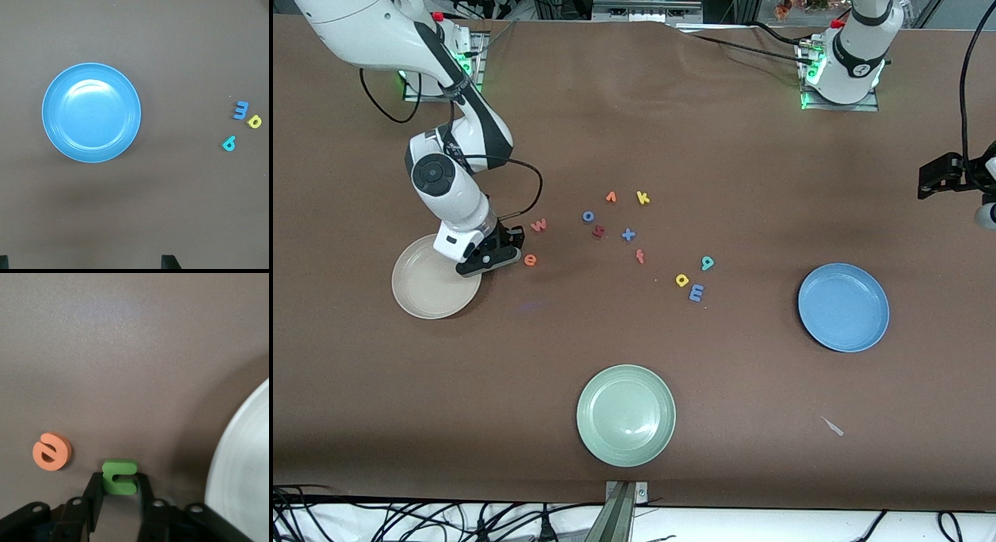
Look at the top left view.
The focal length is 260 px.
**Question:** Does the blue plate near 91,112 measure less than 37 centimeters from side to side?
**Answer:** Yes

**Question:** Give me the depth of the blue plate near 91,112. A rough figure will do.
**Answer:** 53 centimeters

